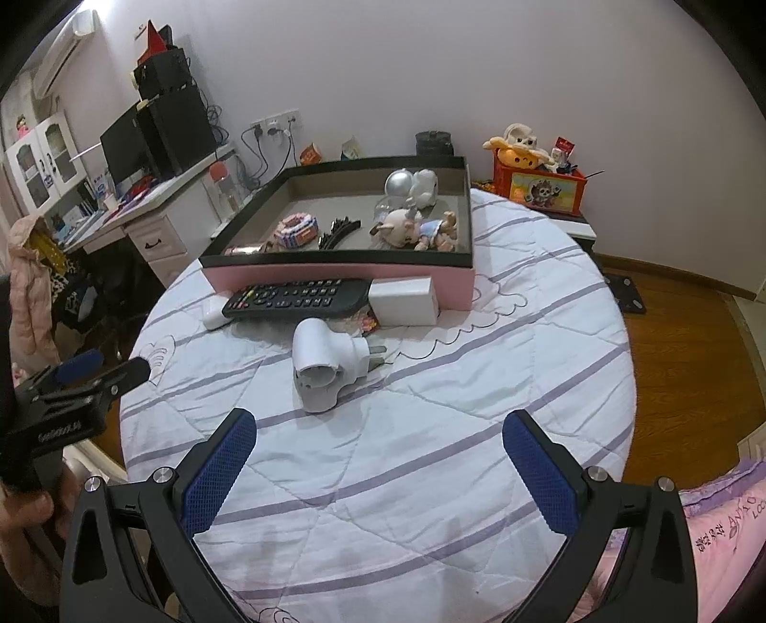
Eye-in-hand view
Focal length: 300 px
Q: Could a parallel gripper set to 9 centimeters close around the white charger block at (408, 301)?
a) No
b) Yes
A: b
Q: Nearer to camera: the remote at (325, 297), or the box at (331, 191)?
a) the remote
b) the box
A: a
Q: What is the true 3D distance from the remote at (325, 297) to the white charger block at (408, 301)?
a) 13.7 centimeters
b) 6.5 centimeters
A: b
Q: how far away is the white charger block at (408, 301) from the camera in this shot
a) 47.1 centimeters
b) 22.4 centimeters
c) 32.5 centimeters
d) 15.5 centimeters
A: b
